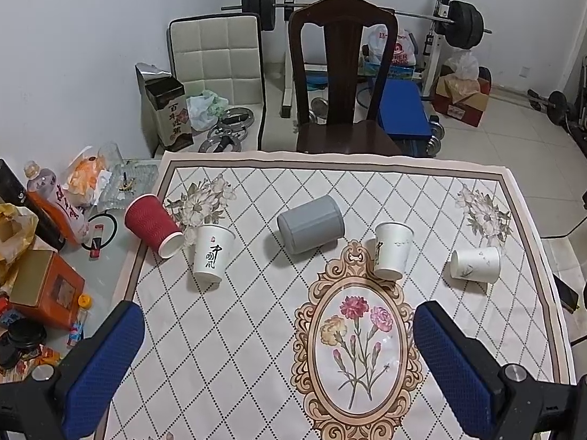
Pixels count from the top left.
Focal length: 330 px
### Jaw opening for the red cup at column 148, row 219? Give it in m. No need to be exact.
0.07 m.

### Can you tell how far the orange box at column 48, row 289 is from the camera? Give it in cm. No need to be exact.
46 cm.

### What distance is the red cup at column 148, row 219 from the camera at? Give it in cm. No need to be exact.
57 cm.

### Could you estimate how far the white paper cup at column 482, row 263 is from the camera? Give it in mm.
497 mm.

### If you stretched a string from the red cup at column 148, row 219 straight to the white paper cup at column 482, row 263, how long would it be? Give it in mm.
615 mm.

